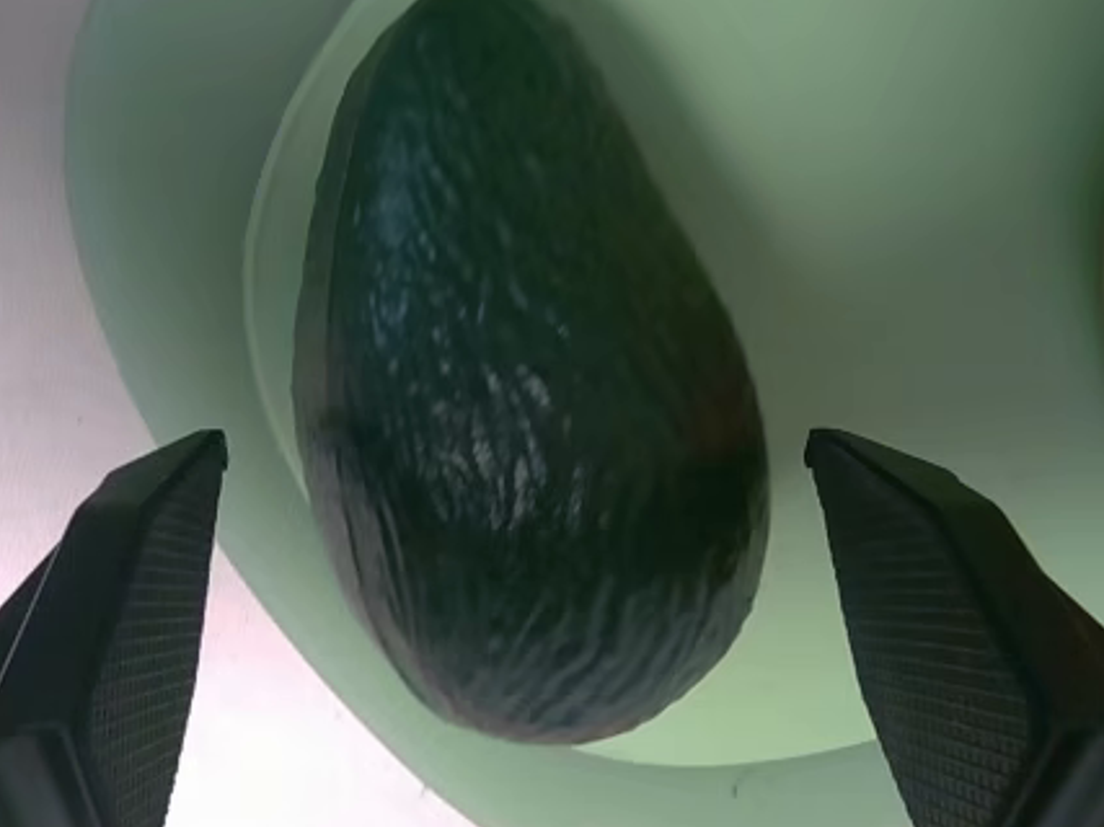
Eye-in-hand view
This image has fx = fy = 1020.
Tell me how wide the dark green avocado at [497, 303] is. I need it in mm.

58mm

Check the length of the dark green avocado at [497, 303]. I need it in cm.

8.8cm

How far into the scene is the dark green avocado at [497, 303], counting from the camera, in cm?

11.4cm

